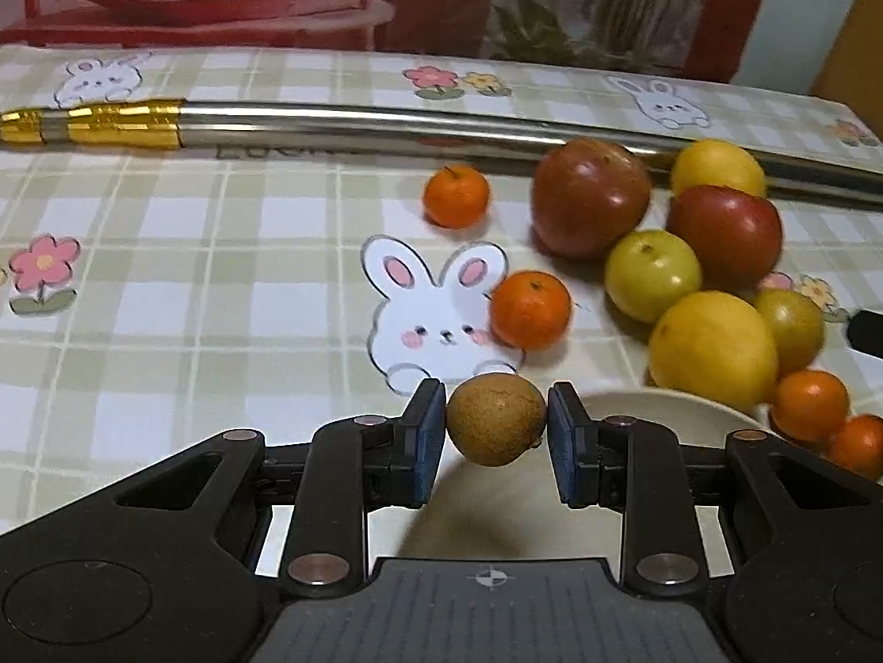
(1) If the green fruit near (653, 274) had been mistakenly moved to exactly where the small brown round fruit near (495, 417) is, which way would it need to go back in the image, left or right?
Solution: right
(2) Would the lone mandarin near (456, 193) need a longer hook than the small brown round fruit near (495, 417) to pull it in to the camera?
Solution: yes
(3) Would a line sliding down from the top of the photo reach the lone mandarin near (456, 193) before the small brown round fruit near (495, 417)?
Solution: yes
(4) To crop this photo so the green fruit near (653, 274) stays in but the small brown round fruit near (495, 417) is cut off, which side should I trim from, right or left?
Solution: left
(5) Cutting the print down the middle and keeping only the right piece, would you still have most of the cream plate near (662, 407)?
Solution: yes
